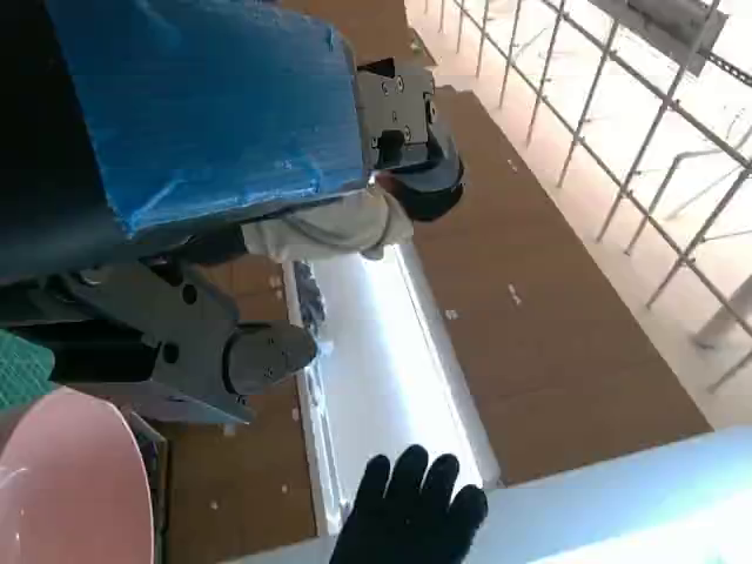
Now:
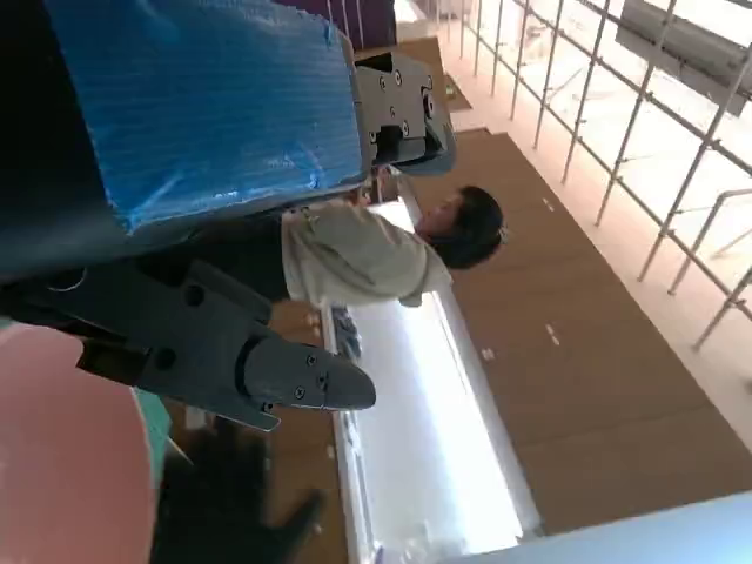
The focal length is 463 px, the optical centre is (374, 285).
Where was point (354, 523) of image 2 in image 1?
[320, 482]
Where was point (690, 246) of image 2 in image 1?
[647, 207]
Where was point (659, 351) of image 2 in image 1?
[615, 309]
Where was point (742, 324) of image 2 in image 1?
[691, 282]
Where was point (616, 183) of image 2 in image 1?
[578, 144]
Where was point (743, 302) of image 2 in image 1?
[692, 261]
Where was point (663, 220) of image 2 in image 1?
[622, 181]
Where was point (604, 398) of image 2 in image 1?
[562, 355]
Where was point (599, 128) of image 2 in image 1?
[563, 88]
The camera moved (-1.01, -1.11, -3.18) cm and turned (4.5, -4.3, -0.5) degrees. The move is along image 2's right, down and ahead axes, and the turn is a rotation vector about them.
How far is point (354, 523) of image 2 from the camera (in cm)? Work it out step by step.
Same point in image 1: (320, 482)
Lens distortion: small
Corrected for the turn = (320, 482) rotated by (-4.5, 4.3, 0.5) degrees = (352, 525)
Shift in x = 352 − 354 = -2 px, too small to triangulate
Estimated depth ≈ 183.2 cm
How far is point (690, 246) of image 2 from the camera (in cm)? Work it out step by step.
Same point in image 1: (647, 207)
Lens distortion: small
Corrected for the turn = (647, 207) rotated by (-4.5, 4.3, 0.5) degrees = (694, 244)
Shift in x = 694 − 690 = 4 px, too small to triangulate
Estimated depth ≈ 274.1 cm
